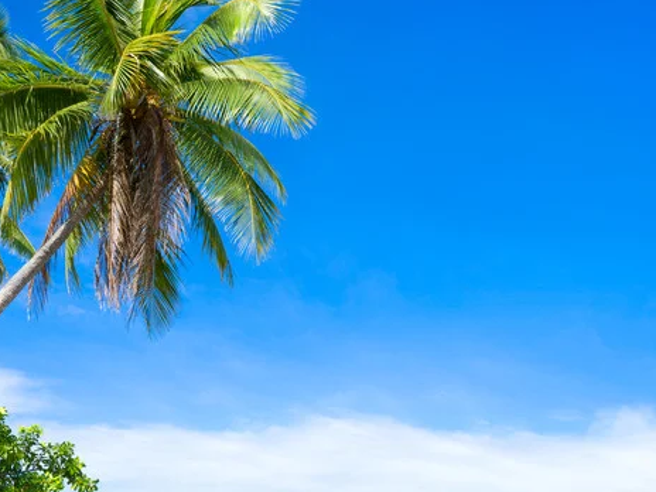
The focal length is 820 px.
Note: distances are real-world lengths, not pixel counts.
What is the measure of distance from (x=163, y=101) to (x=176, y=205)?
136 cm

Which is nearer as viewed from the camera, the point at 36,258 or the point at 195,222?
the point at 36,258

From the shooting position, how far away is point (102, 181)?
10596mm

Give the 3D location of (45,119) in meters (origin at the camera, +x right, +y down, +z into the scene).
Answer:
(-3.73, -1.66, 10.73)

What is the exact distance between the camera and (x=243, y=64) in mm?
10571

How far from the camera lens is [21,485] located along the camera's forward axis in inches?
395

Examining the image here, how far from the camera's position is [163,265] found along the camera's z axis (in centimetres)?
1163

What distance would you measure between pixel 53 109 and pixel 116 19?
1429 mm

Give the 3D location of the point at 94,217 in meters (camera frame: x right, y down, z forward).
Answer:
(-3.28, -0.41, 11.31)

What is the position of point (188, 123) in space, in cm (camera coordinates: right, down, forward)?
(-188, -162, 1104)

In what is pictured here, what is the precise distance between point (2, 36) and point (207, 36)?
5.69 meters

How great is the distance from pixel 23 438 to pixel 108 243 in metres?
2.85

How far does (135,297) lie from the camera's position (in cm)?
1054

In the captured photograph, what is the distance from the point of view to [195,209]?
38.9ft

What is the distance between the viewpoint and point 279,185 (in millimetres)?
11352

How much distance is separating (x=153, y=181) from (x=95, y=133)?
4.66 ft

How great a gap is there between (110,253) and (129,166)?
1189mm

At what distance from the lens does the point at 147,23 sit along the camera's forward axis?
34.8 feet

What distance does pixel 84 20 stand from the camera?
34.8ft
